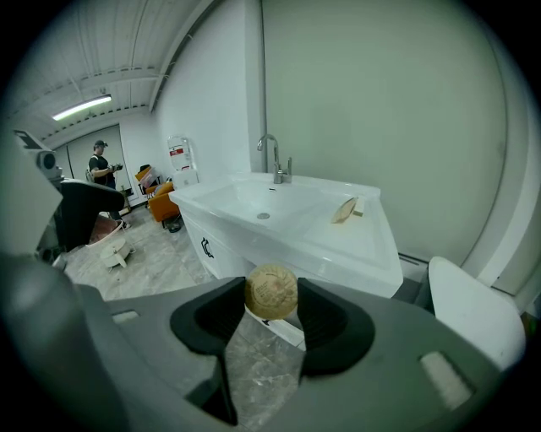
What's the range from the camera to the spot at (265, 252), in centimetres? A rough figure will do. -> 28 cm
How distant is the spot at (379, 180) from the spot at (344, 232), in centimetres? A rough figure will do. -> 48 cm
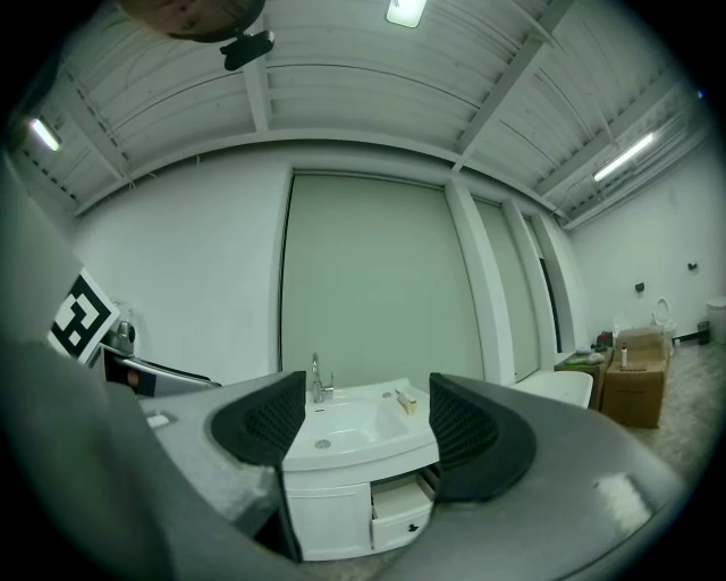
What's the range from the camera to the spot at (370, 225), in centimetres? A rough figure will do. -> 126 cm
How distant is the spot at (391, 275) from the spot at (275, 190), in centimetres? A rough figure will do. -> 102 cm
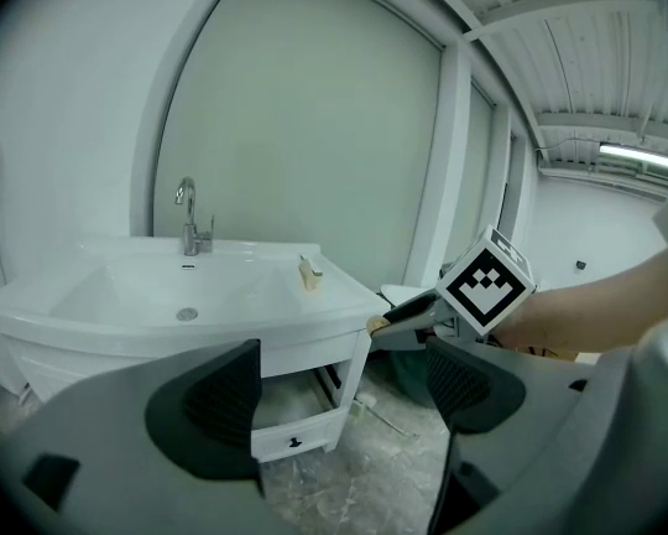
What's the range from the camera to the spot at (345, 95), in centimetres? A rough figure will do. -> 71 cm
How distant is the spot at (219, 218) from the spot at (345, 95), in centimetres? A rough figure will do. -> 83 cm
